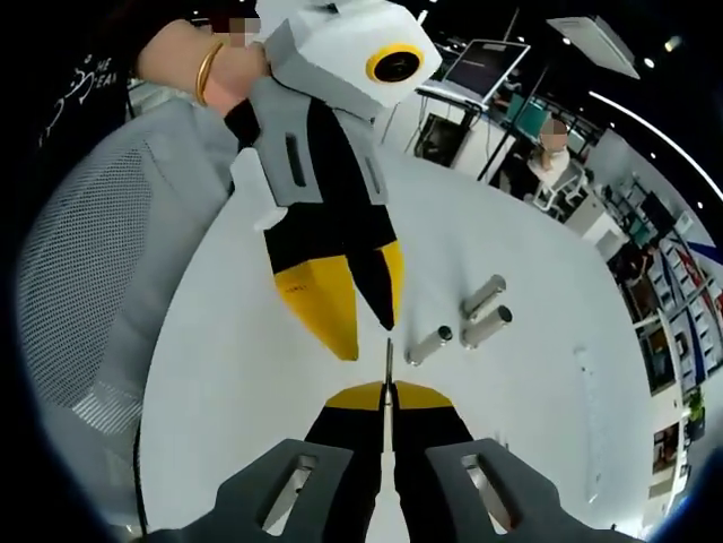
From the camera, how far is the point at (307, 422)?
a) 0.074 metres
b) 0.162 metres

b

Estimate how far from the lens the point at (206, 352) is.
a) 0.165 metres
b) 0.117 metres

a

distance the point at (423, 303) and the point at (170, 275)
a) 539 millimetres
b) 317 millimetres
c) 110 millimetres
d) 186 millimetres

b

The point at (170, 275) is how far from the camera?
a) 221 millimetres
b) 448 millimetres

a

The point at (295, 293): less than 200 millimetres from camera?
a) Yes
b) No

a

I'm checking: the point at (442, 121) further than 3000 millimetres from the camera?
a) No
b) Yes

a

